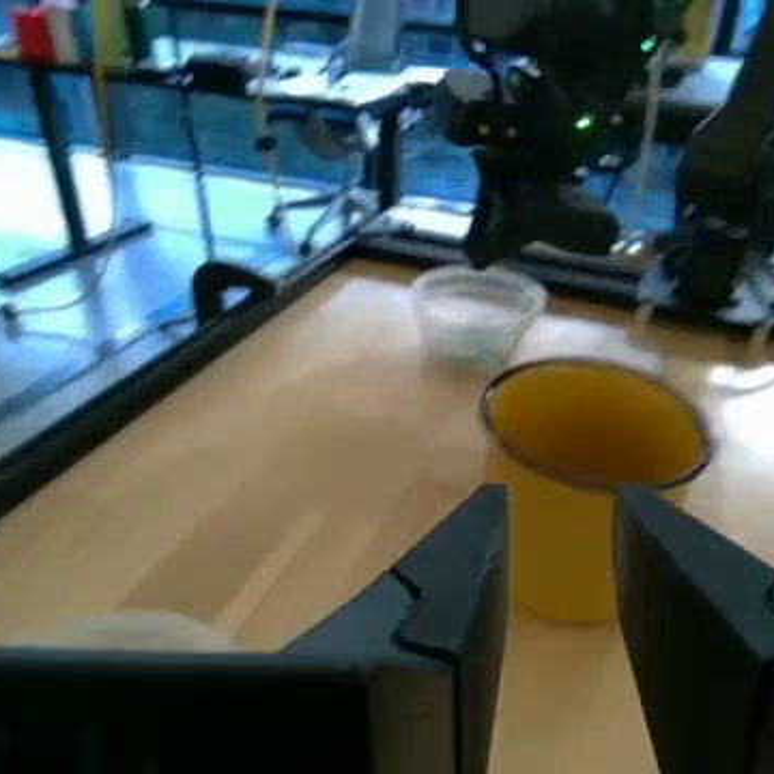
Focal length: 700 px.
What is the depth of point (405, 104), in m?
2.206
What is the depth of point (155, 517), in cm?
38.9
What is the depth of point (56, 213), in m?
3.106
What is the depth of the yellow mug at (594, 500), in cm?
36.6
